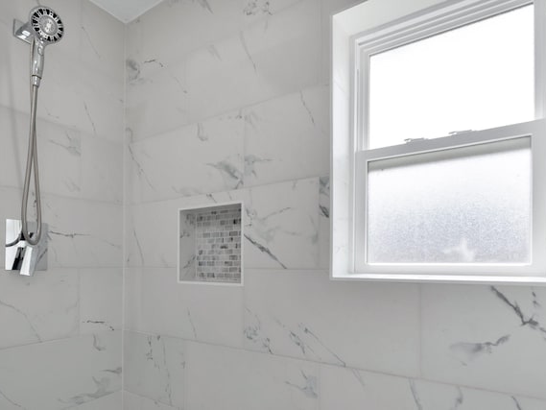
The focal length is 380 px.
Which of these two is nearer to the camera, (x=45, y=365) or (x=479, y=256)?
(x=479, y=256)

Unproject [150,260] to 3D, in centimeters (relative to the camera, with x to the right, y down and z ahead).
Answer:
(-59, 27, 182)

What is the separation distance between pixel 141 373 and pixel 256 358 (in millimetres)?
706

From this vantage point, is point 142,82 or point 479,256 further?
point 142,82

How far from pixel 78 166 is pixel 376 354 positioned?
1.47 m

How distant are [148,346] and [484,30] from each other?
1.83 m

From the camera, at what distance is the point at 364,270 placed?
52.5 inches

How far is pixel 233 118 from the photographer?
1.56 meters

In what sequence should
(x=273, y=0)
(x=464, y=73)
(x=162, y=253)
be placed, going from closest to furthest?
1. (x=464, y=73)
2. (x=273, y=0)
3. (x=162, y=253)

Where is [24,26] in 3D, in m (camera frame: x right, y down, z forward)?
(-0.92, -0.66, 1.40)

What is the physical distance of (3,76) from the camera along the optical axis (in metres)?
1.48

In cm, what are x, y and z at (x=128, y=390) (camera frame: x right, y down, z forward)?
(-70, 89, 183)

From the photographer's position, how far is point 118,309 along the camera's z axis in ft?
6.14

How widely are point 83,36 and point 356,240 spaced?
1.57 m

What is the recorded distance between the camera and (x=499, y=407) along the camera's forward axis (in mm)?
981

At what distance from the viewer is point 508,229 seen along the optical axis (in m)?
1.11

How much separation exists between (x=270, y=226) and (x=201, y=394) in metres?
0.77

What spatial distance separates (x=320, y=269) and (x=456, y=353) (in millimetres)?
459

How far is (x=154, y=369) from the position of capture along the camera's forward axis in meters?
1.74

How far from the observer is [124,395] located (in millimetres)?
1845

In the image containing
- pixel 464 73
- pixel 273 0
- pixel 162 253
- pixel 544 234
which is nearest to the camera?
pixel 544 234

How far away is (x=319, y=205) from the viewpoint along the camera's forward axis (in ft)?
4.30

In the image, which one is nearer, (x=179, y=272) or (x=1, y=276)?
(x=1, y=276)
